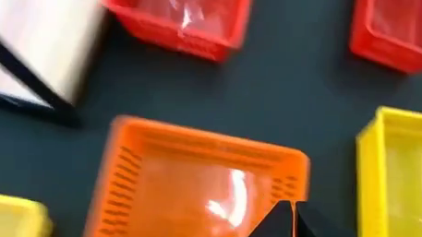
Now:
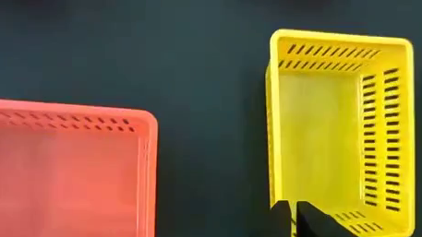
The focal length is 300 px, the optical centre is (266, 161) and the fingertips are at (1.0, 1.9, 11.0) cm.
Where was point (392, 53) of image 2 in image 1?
out of view
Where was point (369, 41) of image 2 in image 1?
out of view
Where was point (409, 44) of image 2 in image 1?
out of view
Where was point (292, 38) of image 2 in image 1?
[389, 113]
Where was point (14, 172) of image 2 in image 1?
[185, 191]
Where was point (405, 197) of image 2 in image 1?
out of view
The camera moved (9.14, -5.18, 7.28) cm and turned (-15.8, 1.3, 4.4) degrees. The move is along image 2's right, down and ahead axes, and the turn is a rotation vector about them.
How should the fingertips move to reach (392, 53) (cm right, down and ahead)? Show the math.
Match in image 1: out of view, so can't triangulate
Estimated depth ≈ 23.2 cm
Right of the camera ≈ 9.8 cm
Down from the camera ≈ -8.5 cm
Offset = (right, down, depth) - fingertips = (9.8, -8.5, 23.2) - (1.0, 1.9, 11.0) = (8.8, -10.4, 12.2) cm
Would the fingertips close on that exact spot? no
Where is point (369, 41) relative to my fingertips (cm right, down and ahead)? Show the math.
Match in image 1: out of view, so can't triangulate
Estimated depth ≈ 21.9 cm
Right of the camera ≈ 7.6 cm
Down from the camera ≈ -8.9 cm
Offset = (right, down, depth) - fingertips = (7.6, -8.9, 21.9) - (1.0, 1.9, 11.0) = (6.6, -10.8, 10.9) cm
Would the fingertips close on that exact spot? no
